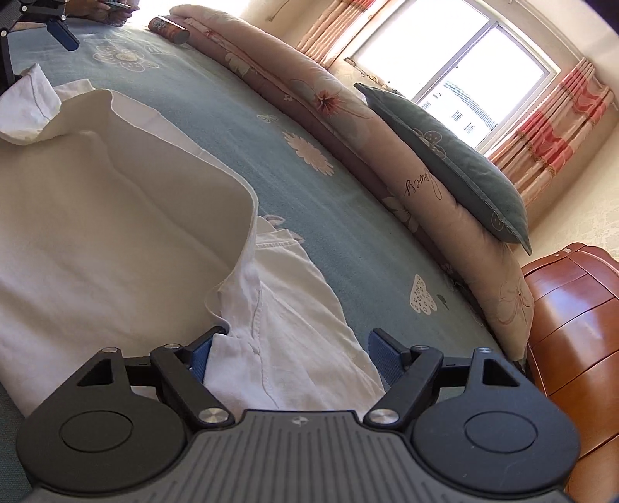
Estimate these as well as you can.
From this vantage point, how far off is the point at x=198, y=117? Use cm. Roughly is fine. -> 39 centimetres
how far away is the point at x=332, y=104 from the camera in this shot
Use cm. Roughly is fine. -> 70 centimetres
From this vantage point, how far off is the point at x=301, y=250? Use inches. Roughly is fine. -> 12 inches
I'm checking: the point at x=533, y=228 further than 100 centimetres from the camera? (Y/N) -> Y
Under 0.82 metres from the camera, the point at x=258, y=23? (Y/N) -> N
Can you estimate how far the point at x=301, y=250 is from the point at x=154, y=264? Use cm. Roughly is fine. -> 17 centimetres
